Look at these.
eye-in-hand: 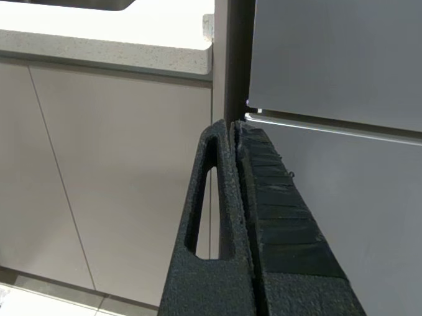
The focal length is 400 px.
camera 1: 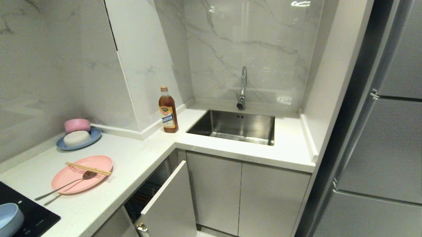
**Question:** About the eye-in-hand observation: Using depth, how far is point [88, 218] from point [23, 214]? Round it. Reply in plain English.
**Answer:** Just about 18 centimetres.

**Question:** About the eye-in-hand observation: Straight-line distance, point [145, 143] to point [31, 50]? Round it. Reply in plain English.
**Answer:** About 23 centimetres apart.

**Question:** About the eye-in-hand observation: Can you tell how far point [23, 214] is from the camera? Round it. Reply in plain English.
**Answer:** The depth is 91 centimetres.

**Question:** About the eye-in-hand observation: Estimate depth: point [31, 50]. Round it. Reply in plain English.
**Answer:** About 60 centimetres from the camera.

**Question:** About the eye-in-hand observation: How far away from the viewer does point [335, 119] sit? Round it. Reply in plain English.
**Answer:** 48 centimetres.

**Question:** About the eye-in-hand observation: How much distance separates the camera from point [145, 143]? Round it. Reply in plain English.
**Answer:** 68 centimetres or so.

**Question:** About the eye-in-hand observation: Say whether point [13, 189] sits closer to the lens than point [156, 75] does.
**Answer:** no

